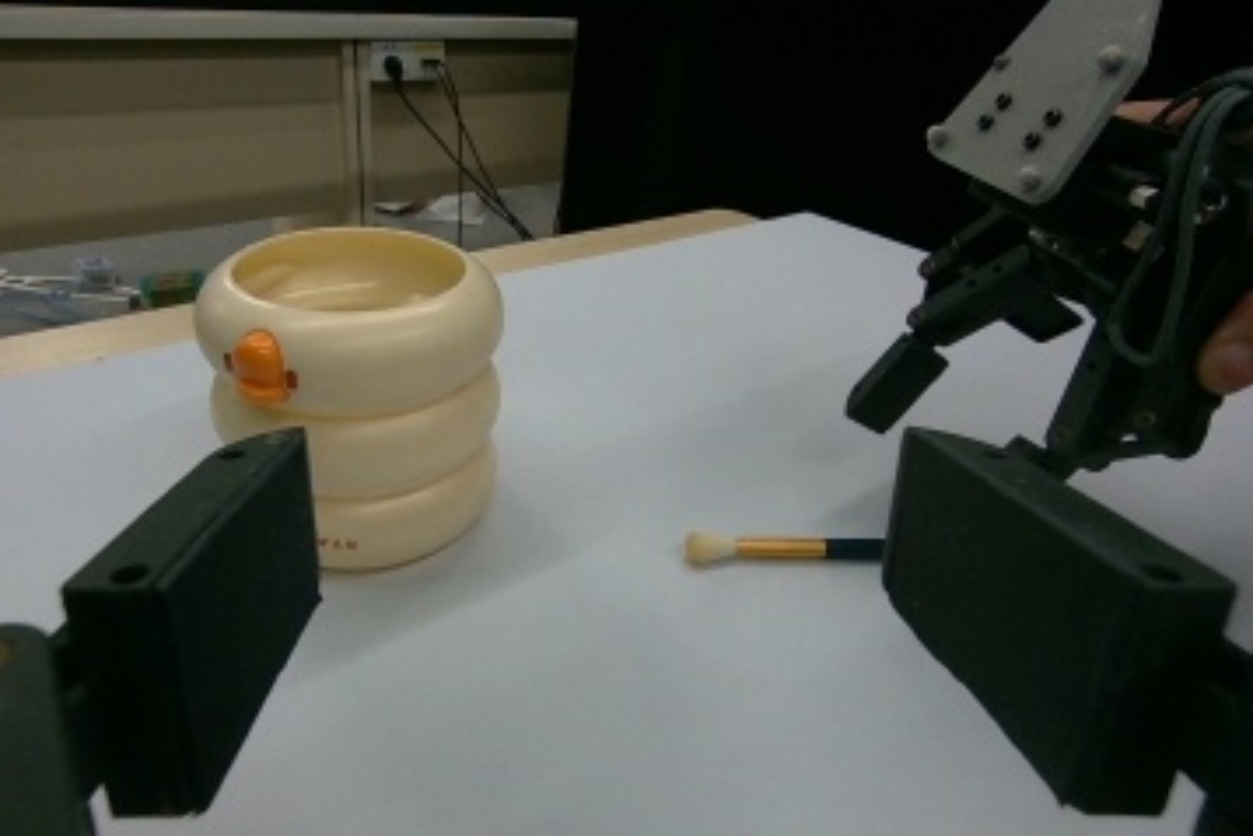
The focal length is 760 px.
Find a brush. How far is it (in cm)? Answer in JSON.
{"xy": [778, 550], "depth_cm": 28.6}
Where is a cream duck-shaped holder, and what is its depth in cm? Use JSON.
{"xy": [351, 400], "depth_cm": 22.4}
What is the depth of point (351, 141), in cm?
161.2
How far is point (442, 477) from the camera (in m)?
0.262
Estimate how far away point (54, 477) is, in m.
0.305
